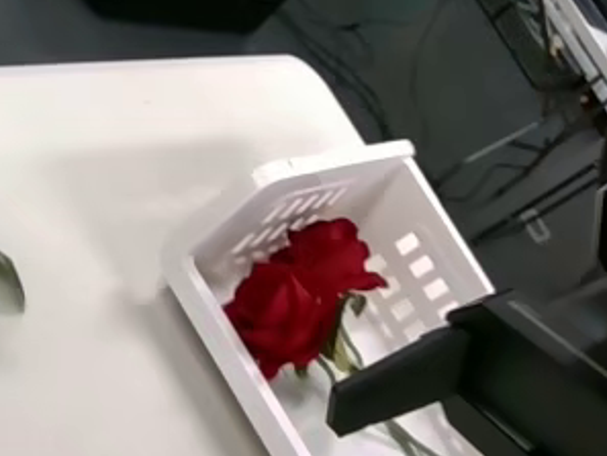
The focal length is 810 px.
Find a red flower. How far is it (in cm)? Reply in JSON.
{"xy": [274, 315], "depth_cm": 56.7}
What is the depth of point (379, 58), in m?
3.202
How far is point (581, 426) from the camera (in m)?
0.275
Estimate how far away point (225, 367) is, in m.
0.568
